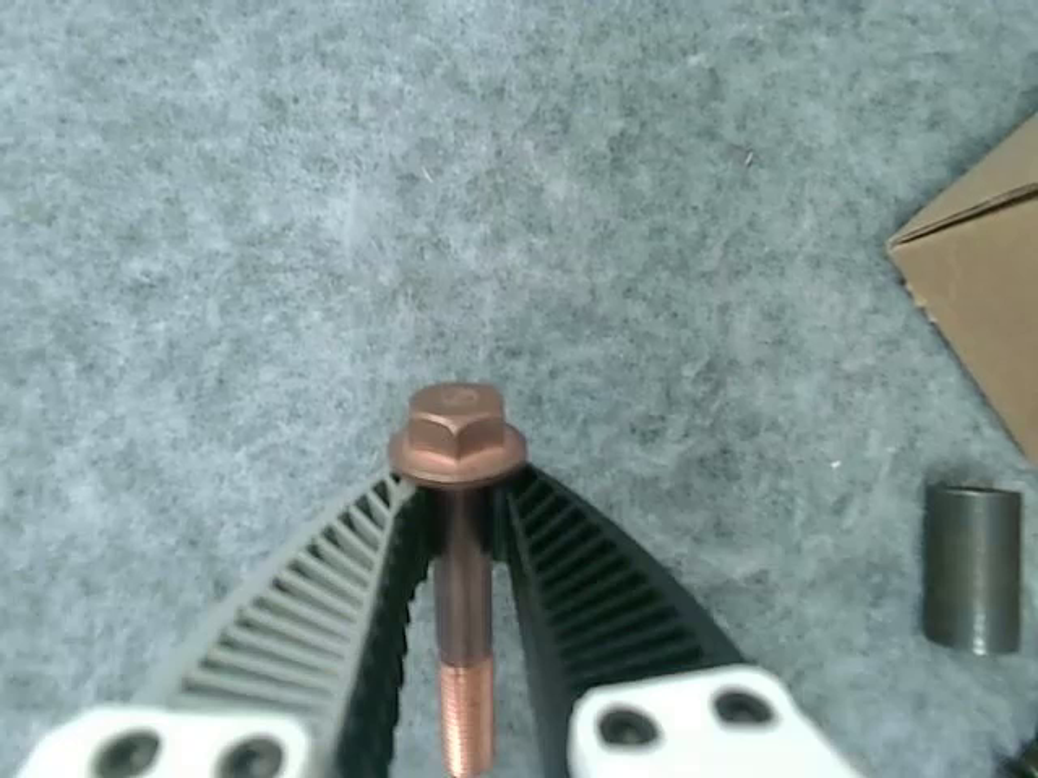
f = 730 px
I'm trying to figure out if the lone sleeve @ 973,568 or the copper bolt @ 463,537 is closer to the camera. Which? the copper bolt
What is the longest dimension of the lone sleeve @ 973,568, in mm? ~35 mm
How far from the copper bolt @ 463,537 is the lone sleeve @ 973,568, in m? ~0.116 m
